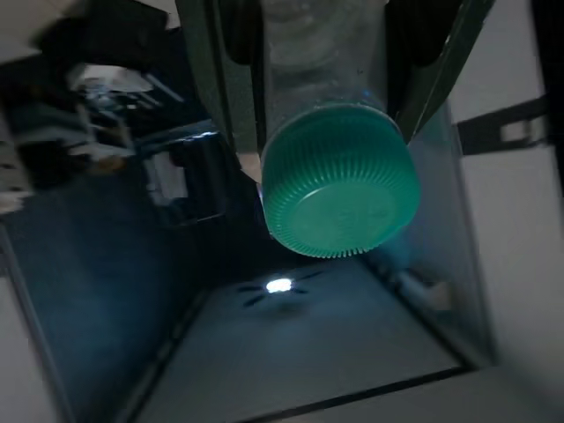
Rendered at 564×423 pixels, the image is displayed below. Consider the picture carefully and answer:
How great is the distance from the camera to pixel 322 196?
68mm

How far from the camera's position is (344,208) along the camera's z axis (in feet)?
0.228
